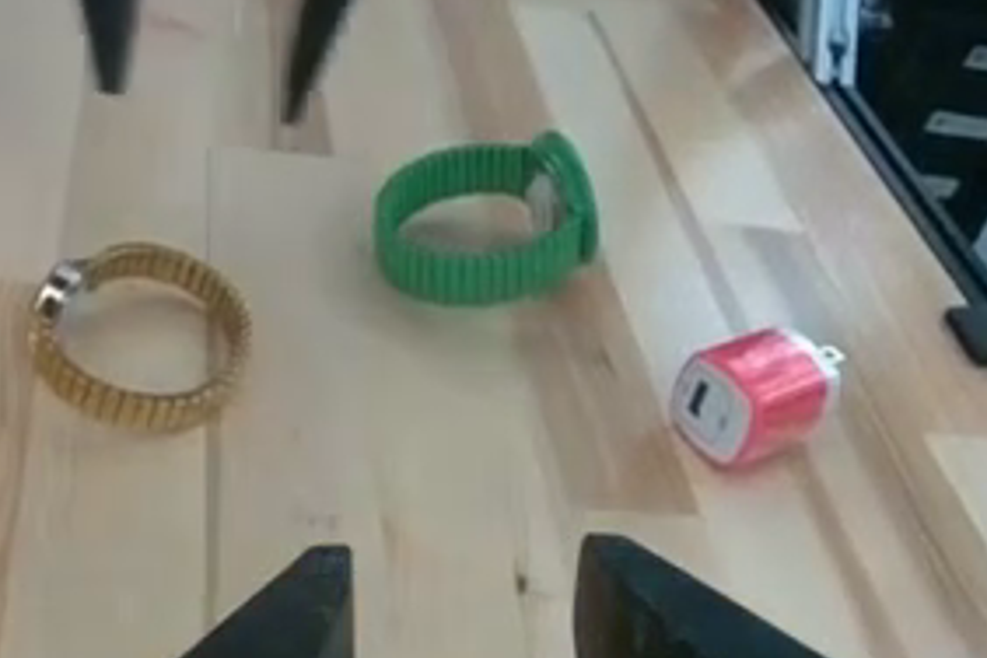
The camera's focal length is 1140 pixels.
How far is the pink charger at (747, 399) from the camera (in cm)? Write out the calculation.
Actual span ~ 4.9 cm
Opposite edges: (676, 428), (842, 362)
Apparent span = sqrt((842 - 676)**2 + (428 - 362)**2) = 179 px
Depth = focal length * actual span / apparent span = 1140 * 4.9 / 179 = 31.2 cm
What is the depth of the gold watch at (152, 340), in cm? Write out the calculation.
Actual span ~ 5.6 cm
Opposite edges: (35, 301), (241, 370)
Apparent span = sqrt((241 - 35)**2 + (370 - 301)**2) = 217 px
Depth = focal length * actual span / apparent span = 1140 * 5.6 / 217 = 29.4 cm
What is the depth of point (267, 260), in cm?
34.8
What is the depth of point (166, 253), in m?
0.32
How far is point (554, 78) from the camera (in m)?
0.47
